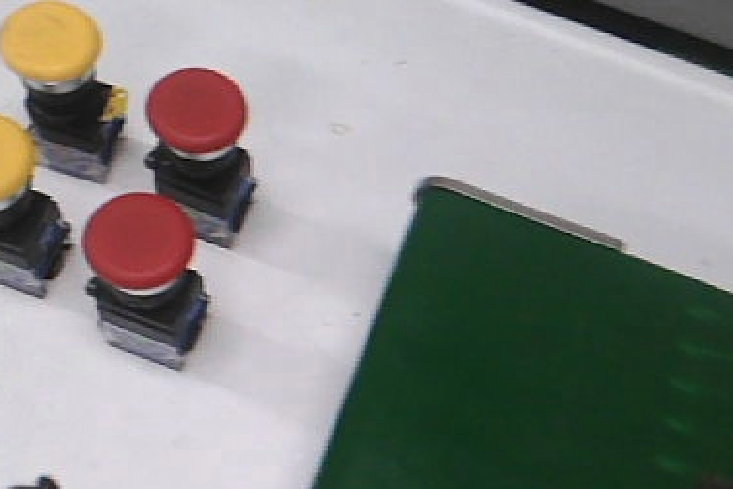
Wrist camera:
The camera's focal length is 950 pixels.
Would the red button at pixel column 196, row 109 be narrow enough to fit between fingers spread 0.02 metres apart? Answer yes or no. no
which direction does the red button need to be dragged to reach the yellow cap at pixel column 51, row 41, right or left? left
